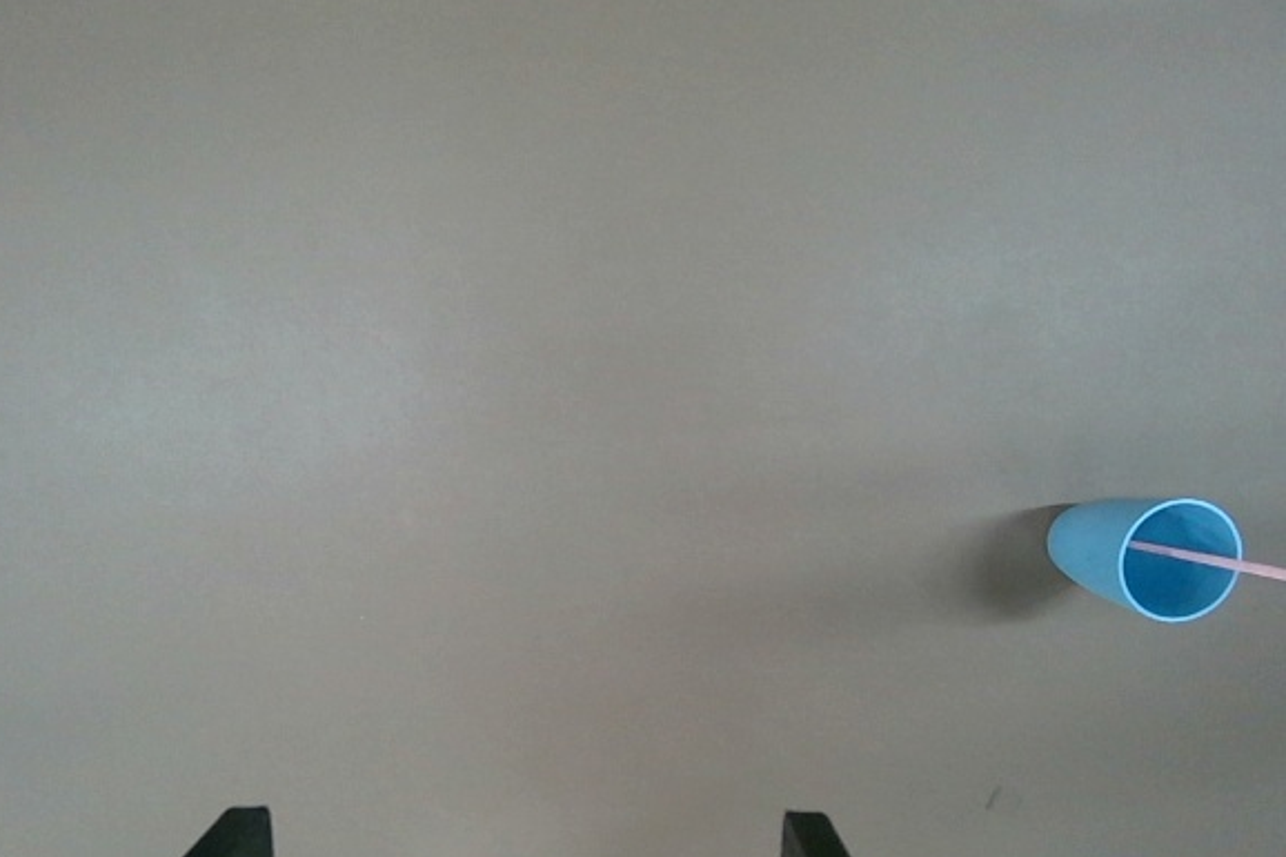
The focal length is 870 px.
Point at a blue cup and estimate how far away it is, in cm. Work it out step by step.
Position in the image: (1164, 588)
Endpoints: (1145, 499), (1145, 615)
Size in pixels = 615 − 499 = 116 px
True size ≈ 7.6 cm
Distance from the camera = focal length × true size / size in pixels = 870 × 7.6 / 116 = 57.0 cm
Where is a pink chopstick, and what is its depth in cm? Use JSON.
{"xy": [1149, 548], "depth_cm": 56.6}
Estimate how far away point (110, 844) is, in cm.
64.4
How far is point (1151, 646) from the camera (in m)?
0.638
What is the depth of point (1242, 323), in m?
0.610
